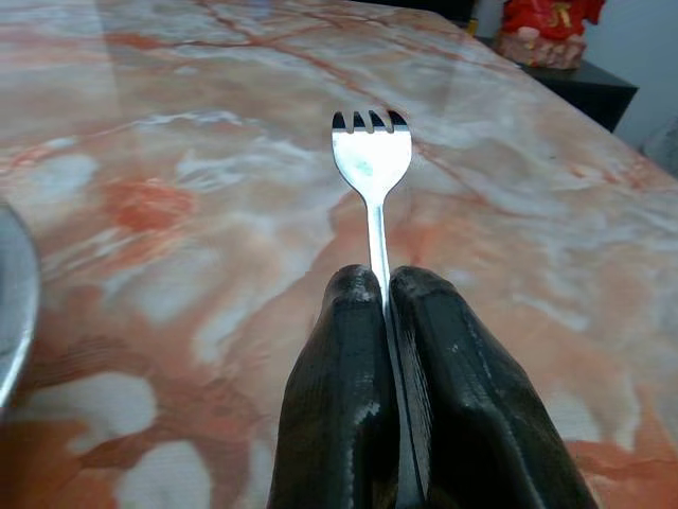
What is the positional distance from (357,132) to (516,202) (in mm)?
159

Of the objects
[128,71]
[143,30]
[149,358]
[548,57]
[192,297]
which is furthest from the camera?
[548,57]

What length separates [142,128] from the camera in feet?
0.896

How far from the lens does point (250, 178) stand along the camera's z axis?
0.793 feet

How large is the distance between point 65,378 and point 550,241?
225 millimetres

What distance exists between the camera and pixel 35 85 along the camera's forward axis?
1.007ft

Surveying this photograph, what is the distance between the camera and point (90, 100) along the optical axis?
0.298 metres

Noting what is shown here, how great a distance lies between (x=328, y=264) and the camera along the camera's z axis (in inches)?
7.58

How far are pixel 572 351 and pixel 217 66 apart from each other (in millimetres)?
359

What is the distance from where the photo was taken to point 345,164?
0.431 feet

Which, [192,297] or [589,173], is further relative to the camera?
[589,173]

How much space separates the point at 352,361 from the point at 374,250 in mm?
55

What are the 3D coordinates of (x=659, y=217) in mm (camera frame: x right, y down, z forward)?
(200, -20, 262)

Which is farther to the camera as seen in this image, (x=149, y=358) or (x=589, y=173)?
(x=589, y=173)

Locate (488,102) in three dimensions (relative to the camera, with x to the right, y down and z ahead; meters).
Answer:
(0.142, -0.138, 0.396)

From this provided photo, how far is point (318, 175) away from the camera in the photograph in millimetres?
252

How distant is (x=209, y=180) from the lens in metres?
0.235
